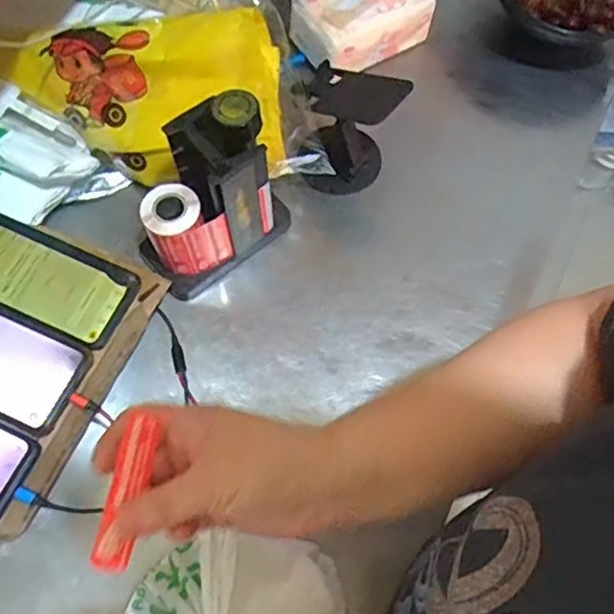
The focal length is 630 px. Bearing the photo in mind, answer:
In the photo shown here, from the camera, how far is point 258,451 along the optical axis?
12.63 inches

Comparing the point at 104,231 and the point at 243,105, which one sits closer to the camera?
the point at 243,105

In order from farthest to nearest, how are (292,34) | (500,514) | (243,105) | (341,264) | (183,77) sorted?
1. (292,34)
2. (341,264)
3. (183,77)
4. (243,105)
5. (500,514)

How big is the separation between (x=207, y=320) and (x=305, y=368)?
0.354 ft

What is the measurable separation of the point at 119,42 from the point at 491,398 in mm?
464

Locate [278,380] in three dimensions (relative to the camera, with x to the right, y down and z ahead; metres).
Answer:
(-0.026, 0.070, 0.594)

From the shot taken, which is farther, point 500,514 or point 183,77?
point 183,77

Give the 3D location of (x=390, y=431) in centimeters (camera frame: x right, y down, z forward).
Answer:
(4.6, 6.8, 34.6)

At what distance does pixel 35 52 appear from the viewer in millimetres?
599

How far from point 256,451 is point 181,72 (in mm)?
390

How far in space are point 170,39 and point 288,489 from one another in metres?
0.430

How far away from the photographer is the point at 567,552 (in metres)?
0.240

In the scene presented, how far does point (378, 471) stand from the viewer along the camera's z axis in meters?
0.333

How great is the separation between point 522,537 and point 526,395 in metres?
0.102

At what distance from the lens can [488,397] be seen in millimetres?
350

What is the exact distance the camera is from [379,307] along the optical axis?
614mm

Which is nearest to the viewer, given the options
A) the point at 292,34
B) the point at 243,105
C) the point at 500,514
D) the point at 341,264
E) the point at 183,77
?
the point at 500,514

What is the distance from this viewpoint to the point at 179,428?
0.340m

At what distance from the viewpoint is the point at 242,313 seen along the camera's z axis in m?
0.618

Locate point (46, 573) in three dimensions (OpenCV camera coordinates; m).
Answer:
(-0.227, 0.232, 0.549)

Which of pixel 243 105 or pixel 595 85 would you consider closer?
pixel 243 105

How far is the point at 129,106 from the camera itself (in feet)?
1.981

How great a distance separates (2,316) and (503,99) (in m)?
0.571
